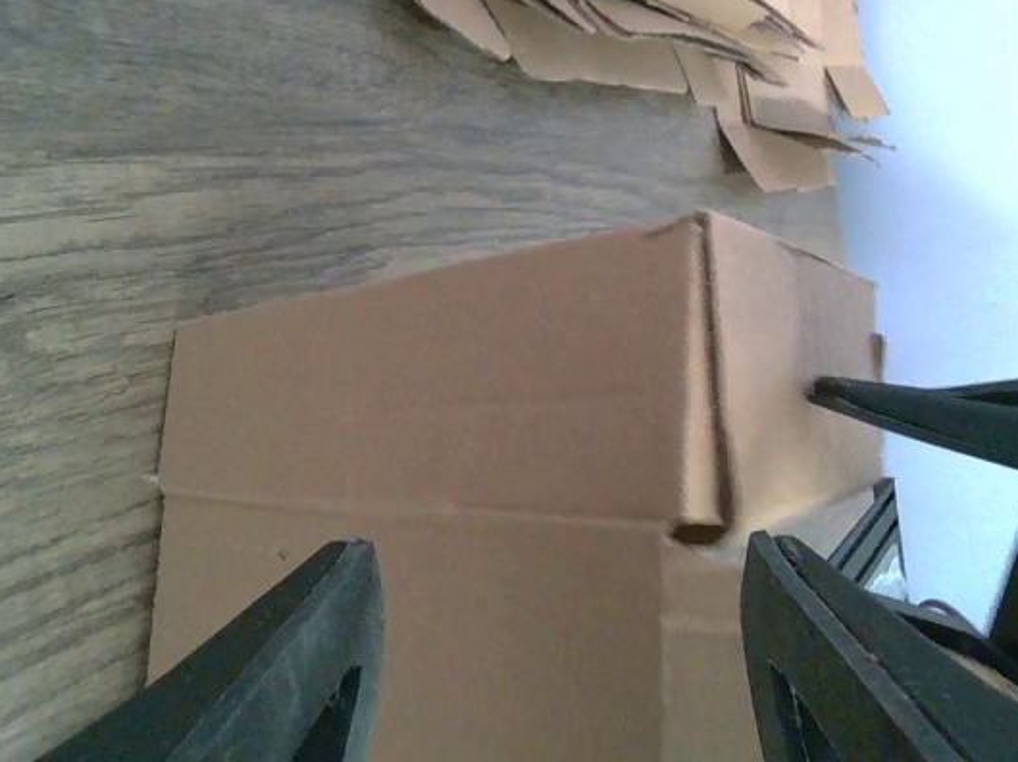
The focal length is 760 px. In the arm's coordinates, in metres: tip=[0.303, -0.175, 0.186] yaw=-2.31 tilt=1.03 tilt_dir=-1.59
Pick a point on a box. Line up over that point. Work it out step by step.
Box: pixel (547, 426)
Where the gripper would land: (62, 507)
Error right in the image ~ 0.021 m
Error up in the image ~ 0.020 m
Image right, in the arm's axes = (cos(yaw), sin(yaw)) = (cos(-2.31), sin(-2.31)) = (-0.674, -0.739)
Image up, in the arm's axes = (-sin(yaw), cos(yaw)) = (0.739, -0.674)
Move = error right * image right + error up * image up = 0.021 * (-0.674, -0.739) + 0.020 * (0.739, -0.674) = (0.001, -0.029) m
New position = tip + move = (0.303, -0.175) + (0.001, -0.029) = (0.304, -0.204) m
Distance to move = sqrt(0.001**2 + (-0.029)**2) = 0.029 m
Lined up before moving (within 0.02 m)? 0.029 >= 0.02, so no
